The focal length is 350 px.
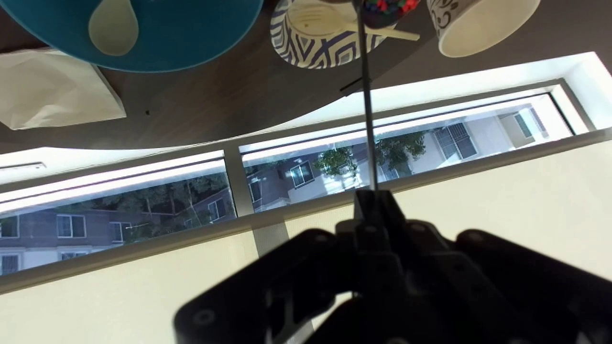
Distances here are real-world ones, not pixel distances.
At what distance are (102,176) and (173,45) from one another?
2.561 feet

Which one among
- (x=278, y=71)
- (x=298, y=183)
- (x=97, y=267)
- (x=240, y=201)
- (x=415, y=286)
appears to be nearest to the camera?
(x=415, y=286)

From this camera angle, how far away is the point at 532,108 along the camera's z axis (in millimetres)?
1376

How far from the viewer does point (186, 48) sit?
12.69 inches

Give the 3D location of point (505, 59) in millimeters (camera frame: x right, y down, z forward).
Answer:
(611, -355, 1088)

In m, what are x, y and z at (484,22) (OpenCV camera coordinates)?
(0.160, -0.138, 0.319)

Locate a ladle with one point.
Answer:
(367,105)

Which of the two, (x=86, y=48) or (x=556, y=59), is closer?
(x=86, y=48)

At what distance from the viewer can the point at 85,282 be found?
77.8 cm

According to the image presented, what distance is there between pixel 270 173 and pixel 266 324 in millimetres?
1011

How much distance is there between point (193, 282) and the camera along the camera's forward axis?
2.647 feet

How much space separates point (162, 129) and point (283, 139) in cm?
55.6

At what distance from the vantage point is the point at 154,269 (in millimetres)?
807

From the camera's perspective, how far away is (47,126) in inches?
17.35

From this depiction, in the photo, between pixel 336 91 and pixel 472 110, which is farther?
pixel 472 110

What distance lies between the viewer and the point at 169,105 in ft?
1.568

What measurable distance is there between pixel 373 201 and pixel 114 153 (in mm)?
931

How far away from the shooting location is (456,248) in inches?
4.72
